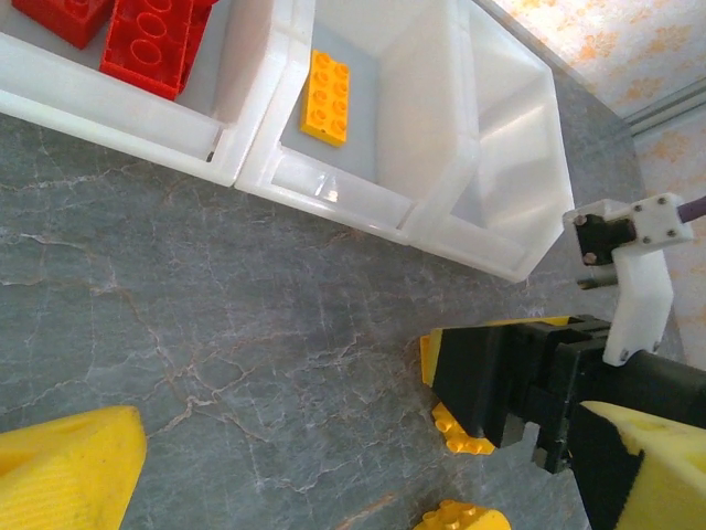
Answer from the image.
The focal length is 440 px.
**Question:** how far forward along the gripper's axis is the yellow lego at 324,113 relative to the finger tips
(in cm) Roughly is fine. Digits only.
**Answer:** 23

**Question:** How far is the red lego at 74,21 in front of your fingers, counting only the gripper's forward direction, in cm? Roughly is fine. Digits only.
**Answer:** 16

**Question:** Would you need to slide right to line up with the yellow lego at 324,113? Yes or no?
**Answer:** No

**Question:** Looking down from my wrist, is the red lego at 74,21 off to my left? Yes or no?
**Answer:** Yes

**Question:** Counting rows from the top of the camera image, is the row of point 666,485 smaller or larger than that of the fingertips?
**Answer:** Larger

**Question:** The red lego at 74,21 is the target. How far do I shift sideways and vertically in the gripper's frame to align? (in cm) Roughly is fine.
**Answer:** left by 13, up by 9

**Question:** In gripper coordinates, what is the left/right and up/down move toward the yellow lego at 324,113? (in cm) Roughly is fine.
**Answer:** left by 2, up by 4

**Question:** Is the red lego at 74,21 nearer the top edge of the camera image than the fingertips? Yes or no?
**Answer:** Yes

